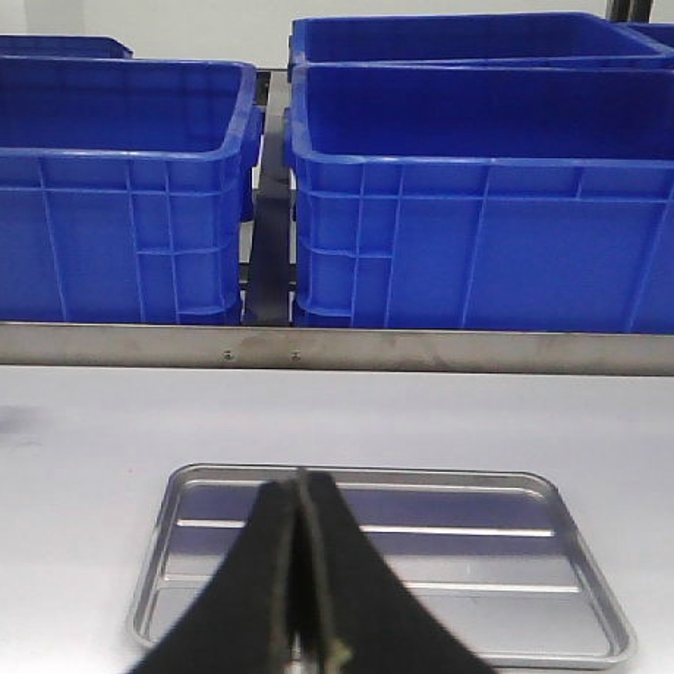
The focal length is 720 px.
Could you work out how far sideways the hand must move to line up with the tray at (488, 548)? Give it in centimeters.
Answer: right by 10.9 centimeters
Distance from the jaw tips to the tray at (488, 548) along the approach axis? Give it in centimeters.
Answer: 22.7 centimeters
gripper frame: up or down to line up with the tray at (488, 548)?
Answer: down
